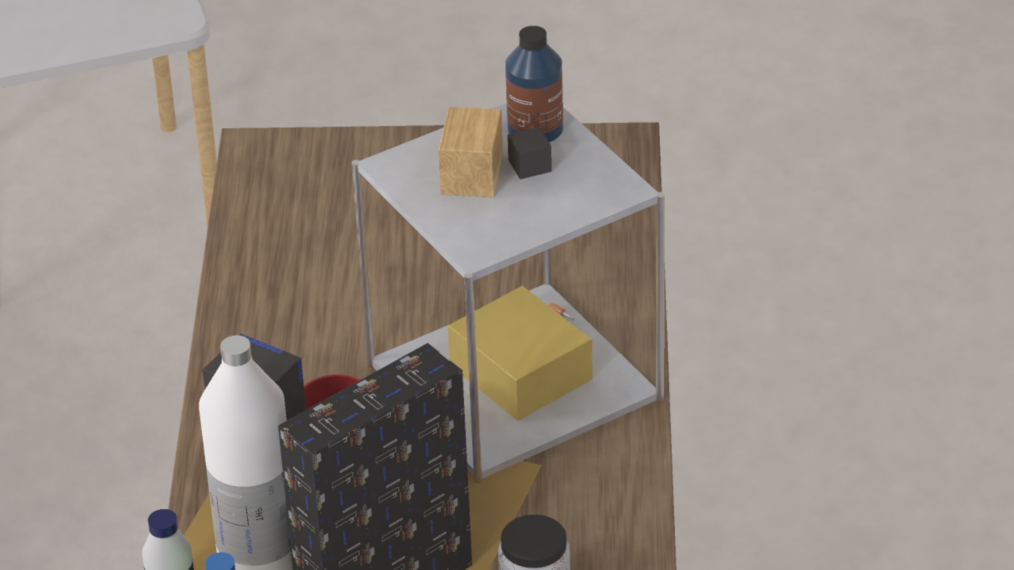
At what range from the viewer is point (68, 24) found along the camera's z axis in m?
4.903

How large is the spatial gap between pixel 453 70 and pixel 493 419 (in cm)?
210.7

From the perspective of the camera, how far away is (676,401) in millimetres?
4871

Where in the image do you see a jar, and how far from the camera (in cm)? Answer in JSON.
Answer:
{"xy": [534, 545], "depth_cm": 320.4}

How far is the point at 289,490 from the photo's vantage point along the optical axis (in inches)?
125.02

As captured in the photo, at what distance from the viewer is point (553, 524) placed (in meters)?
3.226

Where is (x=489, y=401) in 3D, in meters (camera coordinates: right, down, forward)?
(-0.020, 0.133, 3.552)

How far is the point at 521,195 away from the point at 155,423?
63.70 inches

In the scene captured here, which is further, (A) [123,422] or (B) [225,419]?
(A) [123,422]

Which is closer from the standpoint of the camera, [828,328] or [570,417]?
[570,417]

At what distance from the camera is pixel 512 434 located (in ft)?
11.511

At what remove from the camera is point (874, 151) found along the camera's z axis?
210.61 inches

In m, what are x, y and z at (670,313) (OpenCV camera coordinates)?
(0.263, 0.046, 5.034)

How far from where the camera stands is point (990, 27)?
18.447 feet

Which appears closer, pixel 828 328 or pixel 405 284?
pixel 405 284

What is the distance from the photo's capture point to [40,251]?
17.075 ft

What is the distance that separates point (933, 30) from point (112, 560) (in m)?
1.881

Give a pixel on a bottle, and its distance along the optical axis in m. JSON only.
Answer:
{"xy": [166, 544], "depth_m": 3.219}

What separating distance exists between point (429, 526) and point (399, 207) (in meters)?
0.352
